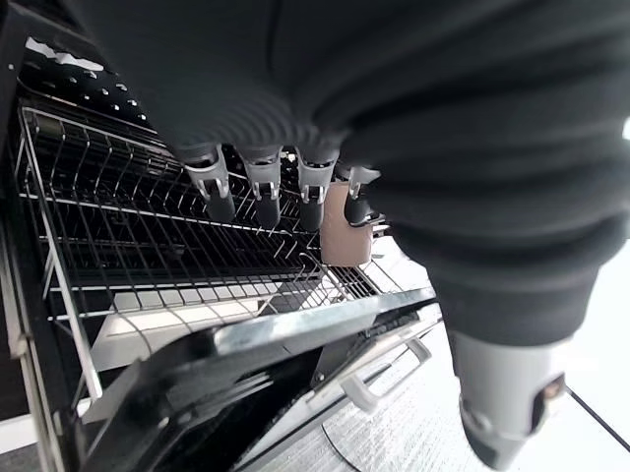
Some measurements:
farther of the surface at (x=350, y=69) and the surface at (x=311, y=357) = the surface at (x=311, y=357)
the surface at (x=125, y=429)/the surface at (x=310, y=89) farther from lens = the surface at (x=125, y=429)
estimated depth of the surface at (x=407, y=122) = 6.0 cm
